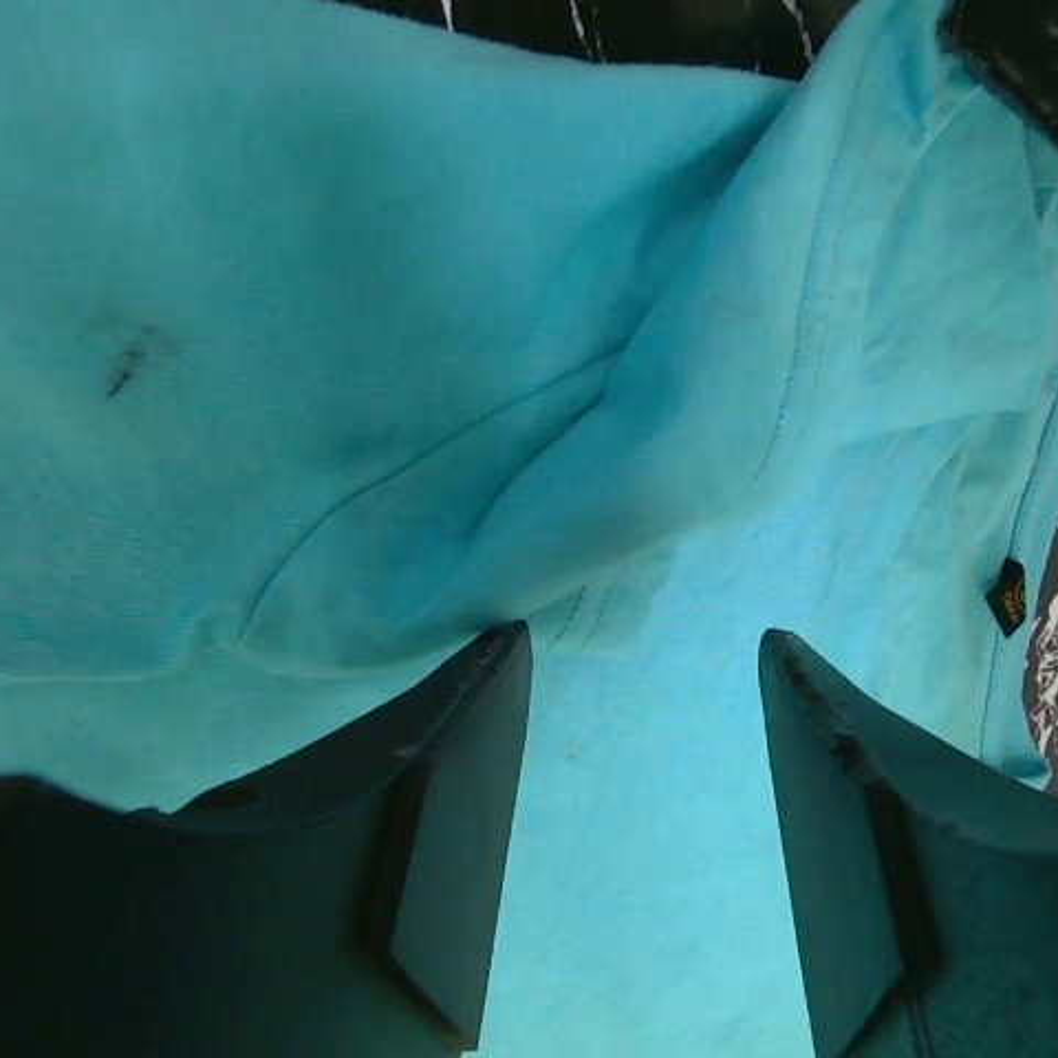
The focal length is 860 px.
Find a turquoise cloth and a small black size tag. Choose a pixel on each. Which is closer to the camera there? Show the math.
Turquoise cloth: pixel (375, 340), depth ≈ 13.0 cm
Small black size tag: pixel (1008, 596), depth ≈ 25.3 cm
Depths: 13.0 < 25.3
Closer to the camera: turquoise cloth
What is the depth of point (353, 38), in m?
0.112
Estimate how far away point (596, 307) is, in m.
0.149
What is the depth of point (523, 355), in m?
0.145
